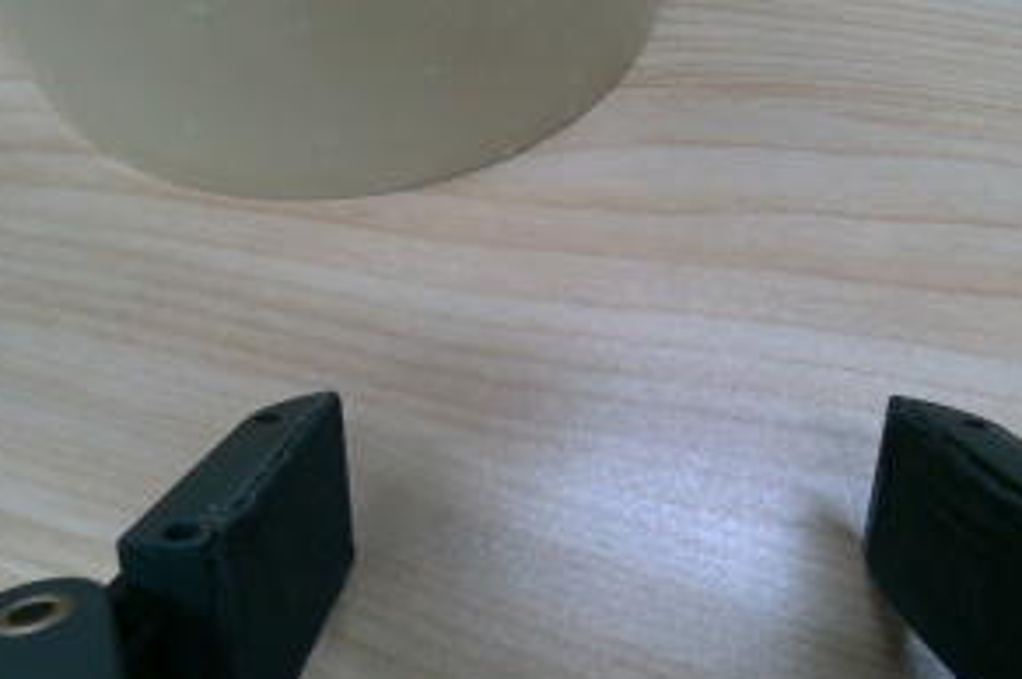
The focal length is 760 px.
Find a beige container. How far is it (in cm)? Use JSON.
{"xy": [257, 96], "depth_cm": 11.4}
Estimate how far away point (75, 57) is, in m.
0.117
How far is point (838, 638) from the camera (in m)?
0.098
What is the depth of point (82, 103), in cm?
12.8
